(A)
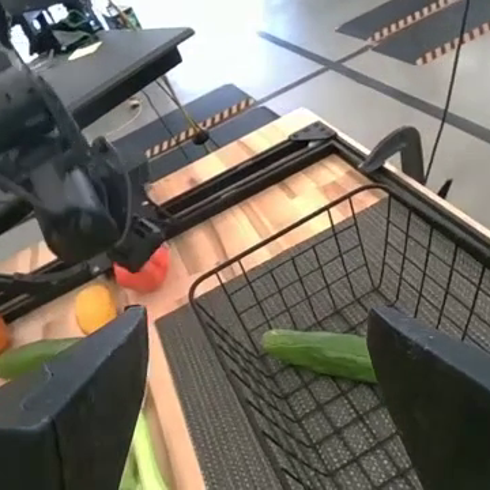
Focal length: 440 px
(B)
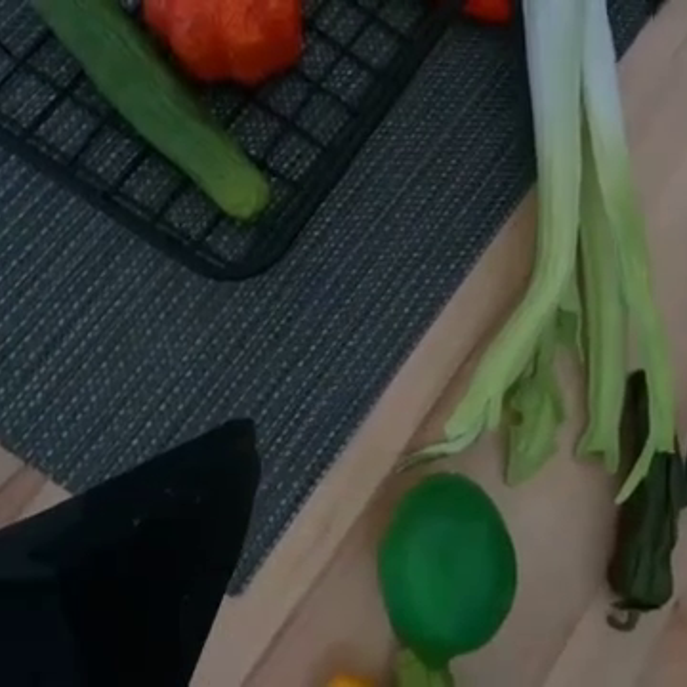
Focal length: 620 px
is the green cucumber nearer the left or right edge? left
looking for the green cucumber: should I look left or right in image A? right
